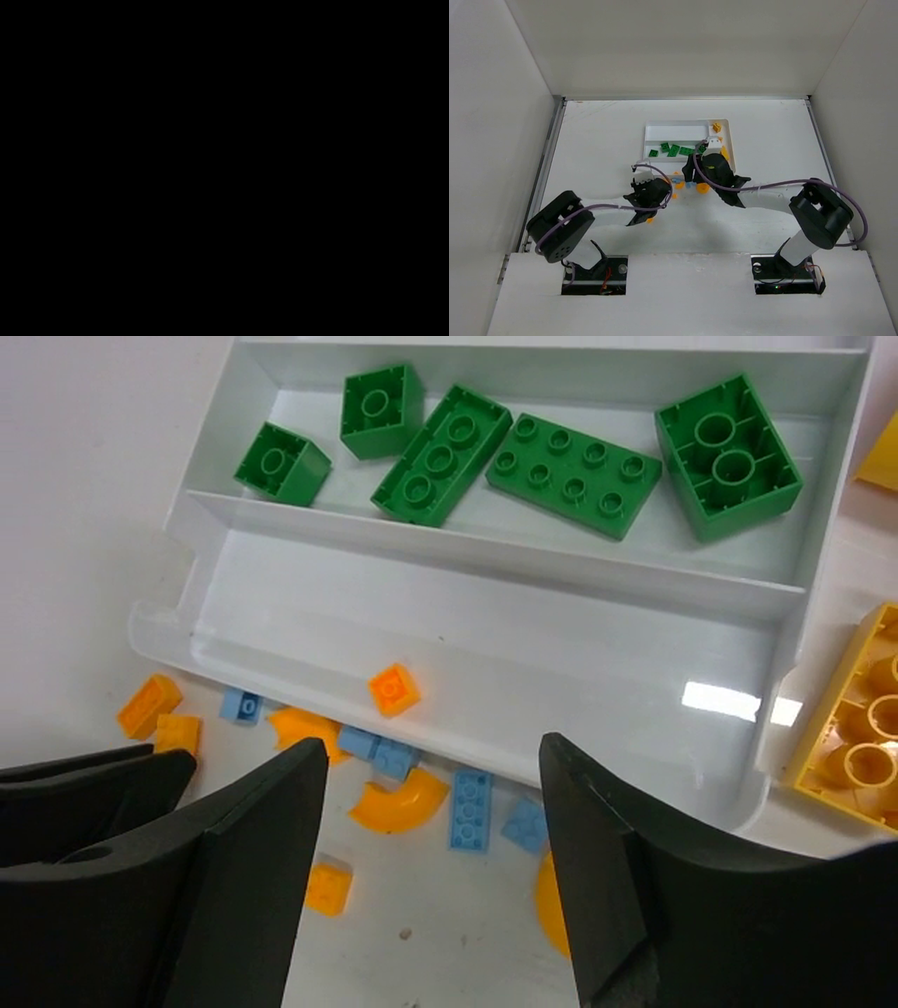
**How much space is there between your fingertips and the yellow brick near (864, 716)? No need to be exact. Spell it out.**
five inches

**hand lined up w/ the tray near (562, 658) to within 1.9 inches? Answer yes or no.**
no

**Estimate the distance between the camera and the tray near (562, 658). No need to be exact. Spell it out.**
nine inches

